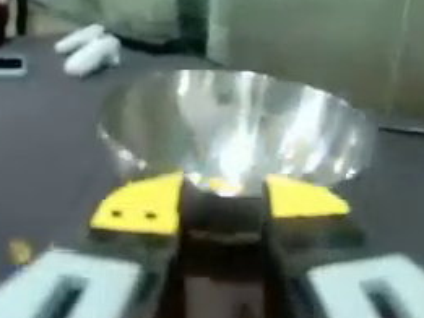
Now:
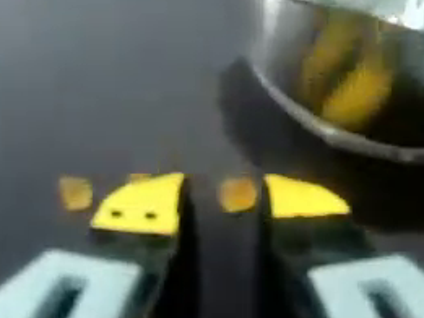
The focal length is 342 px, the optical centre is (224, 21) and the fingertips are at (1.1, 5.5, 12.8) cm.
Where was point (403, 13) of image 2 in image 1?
[236, 139]
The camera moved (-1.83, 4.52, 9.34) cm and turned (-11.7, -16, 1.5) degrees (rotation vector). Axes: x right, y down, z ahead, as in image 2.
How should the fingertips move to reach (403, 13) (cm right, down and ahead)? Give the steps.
Match in image 1: (236, 139)
Lens distortion: too large to triangulate
Depth by eye ≈ 20.6 cm
Right of the camera ≈ 12.0 cm
Down from the camera ≈ -0.5 cm
From the fingertips = (right, down, depth) - fingertips = (12.0, -0.5, 20.6) - (1.1, 5.5, 12.8) = (10.9, -6.0, 7.8) cm
Is that point where the fingertips would close? no
